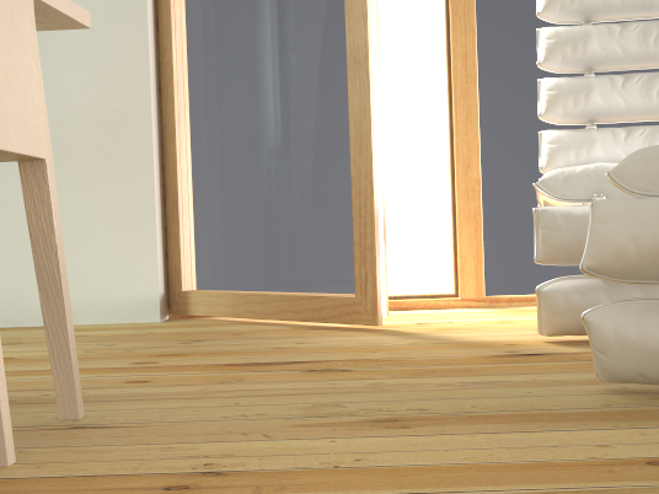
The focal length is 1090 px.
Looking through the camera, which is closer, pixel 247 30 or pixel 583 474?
pixel 583 474

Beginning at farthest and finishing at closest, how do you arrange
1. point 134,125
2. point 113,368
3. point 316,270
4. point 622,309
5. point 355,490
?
point 134,125 → point 316,270 → point 113,368 → point 622,309 → point 355,490

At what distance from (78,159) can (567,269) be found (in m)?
1.57

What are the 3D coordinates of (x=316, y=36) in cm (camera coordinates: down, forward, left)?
(-57, 294, 3)

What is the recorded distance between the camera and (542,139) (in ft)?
9.76

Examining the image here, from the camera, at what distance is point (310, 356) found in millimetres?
2304

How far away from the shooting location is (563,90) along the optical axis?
2975mm

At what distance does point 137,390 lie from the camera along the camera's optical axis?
191 cm

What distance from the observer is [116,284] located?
11.1ft

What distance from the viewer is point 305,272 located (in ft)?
9.88

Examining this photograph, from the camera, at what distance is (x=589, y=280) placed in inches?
93.3

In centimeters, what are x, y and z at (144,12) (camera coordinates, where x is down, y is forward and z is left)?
(-71, 335, 56)

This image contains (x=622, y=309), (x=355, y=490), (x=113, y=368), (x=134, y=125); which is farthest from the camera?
(x=134, y=125)

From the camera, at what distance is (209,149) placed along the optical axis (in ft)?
10.9

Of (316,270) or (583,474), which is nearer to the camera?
(583,474)

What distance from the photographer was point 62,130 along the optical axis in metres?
3.37

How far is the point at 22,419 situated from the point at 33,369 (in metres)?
0.65

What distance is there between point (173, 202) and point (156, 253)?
18 centimetres

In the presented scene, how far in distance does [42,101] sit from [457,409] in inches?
30.1

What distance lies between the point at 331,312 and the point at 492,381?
3.64ft

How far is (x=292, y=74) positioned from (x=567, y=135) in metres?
0.77

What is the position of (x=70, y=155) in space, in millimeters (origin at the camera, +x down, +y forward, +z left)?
(-281, 3371, 794)

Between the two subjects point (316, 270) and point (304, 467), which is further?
point (316, 270)
